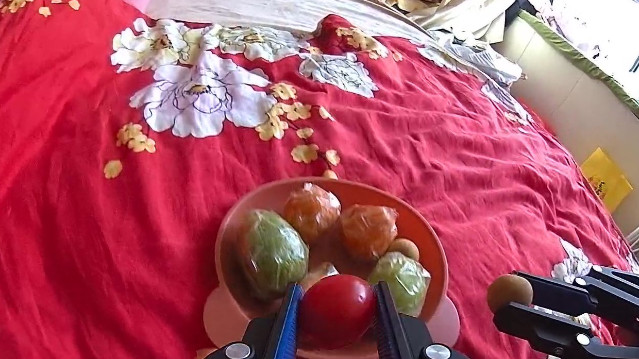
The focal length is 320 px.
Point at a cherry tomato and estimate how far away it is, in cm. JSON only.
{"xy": [337, 309], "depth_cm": 10.4}
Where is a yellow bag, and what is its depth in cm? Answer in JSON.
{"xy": [600, 170], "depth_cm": 108.3}
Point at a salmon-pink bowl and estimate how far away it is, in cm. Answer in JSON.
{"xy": [231, 307], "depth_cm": 16.5}
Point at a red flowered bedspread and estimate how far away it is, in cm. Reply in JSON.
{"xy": [94, 137], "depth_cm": 20.8}
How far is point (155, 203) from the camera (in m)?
0.190
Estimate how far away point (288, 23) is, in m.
0.524
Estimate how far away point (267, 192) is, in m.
0.219
